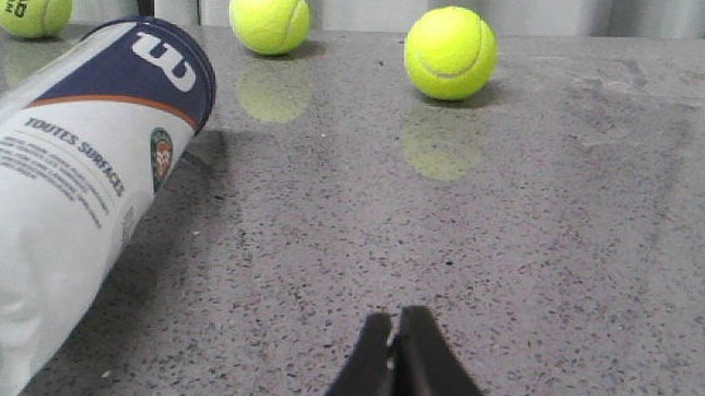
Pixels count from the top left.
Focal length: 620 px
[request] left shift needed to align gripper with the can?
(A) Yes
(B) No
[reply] A
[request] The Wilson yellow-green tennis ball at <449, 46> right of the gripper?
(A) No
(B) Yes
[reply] B
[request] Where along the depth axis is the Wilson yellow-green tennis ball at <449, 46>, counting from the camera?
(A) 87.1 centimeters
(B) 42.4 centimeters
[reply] B
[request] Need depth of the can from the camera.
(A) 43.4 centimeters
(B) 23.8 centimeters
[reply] B
